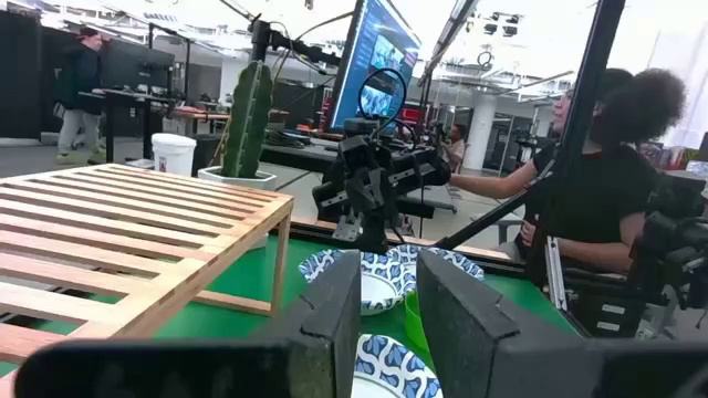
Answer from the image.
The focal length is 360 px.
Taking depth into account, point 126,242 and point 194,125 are 4881 millimeters apart.
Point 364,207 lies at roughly 582 millimeters from the camera.
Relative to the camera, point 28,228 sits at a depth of 247 millimeters.
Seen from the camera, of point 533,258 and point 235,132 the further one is point 533,258.
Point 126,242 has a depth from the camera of 249 millimeters.
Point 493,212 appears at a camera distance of 706 millimeters.
